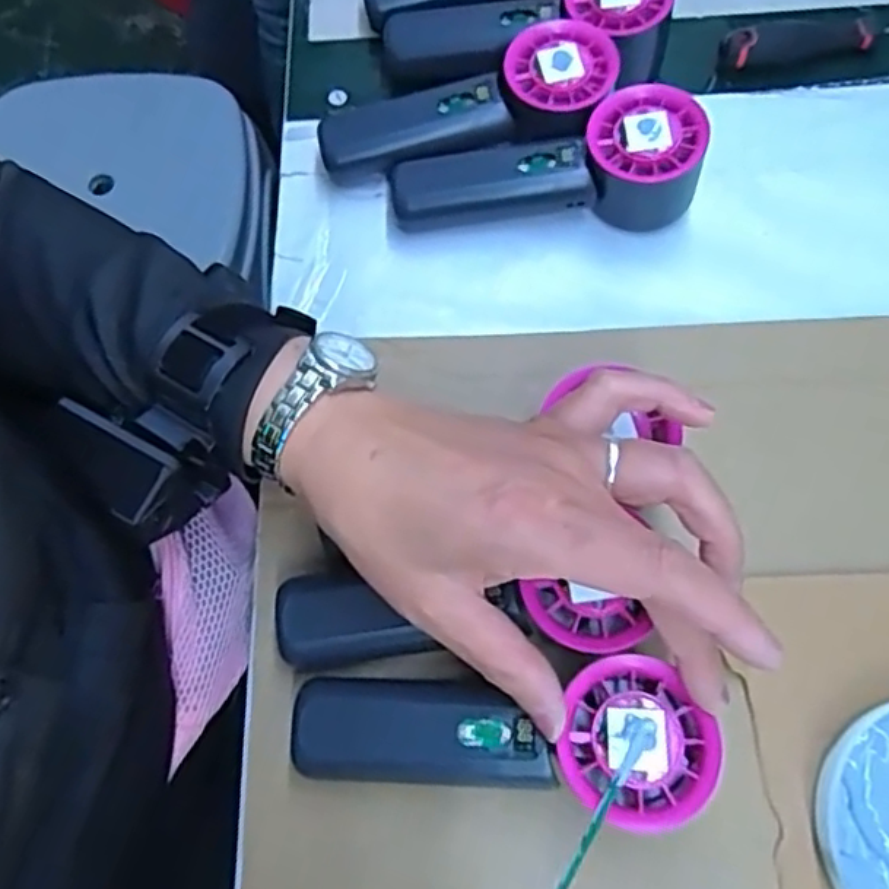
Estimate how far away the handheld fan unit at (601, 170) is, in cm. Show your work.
Endpoints: (396, 168), (703, 165)
Real span ~ 15.7 cm
Span in the image = sqrt((703 - 396)**2 + (168 - 165)**2) = 307 px
Focal length ~ 830 px
Distance from the camera = focal length * real span / span in the image = 830 * 15.7 / 307 = 42.4 cm
